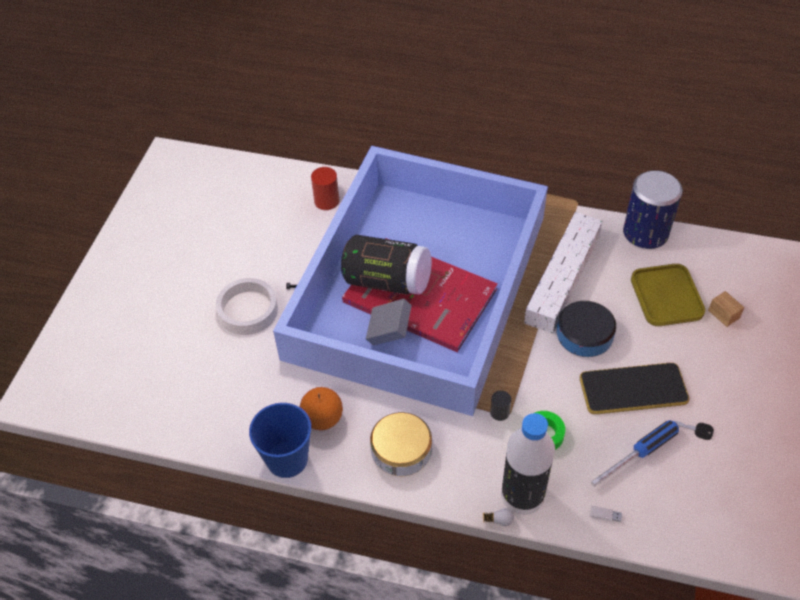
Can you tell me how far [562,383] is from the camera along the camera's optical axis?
1.394 meters

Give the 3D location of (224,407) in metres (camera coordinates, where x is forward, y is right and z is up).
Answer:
(1.382, -0.252, -0.155)

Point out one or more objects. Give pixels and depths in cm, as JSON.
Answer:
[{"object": "jar", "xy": [386, 264], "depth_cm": 143.1}, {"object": "phone", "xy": [633, 388], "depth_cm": 137.6}]

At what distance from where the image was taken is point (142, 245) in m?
1.576

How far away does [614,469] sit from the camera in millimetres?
1291

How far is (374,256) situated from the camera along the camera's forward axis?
1.439 metres

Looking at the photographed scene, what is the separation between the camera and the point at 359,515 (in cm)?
222.0

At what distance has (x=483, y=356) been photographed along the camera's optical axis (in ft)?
4.380

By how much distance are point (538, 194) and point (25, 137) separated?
2089 mm

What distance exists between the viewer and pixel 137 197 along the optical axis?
1643 millimetres

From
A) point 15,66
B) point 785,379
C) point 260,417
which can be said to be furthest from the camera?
point 15,66

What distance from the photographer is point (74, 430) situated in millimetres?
1365

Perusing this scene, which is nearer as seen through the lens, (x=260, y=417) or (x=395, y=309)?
(x=260, y=417)

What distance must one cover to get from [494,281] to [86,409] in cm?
64.0

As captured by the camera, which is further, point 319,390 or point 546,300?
point 546,300

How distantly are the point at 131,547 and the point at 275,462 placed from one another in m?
0.227

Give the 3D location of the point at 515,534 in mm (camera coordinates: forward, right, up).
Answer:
(1254, 151, -306)

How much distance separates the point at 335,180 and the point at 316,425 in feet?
1.464
